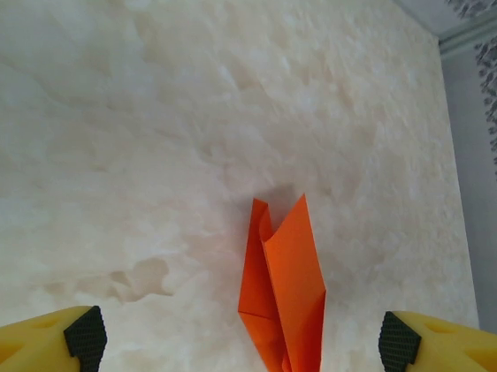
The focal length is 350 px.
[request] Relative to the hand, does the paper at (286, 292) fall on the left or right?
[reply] right
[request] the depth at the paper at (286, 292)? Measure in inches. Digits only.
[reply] 10.0
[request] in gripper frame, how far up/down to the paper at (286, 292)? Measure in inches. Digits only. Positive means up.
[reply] -4.0
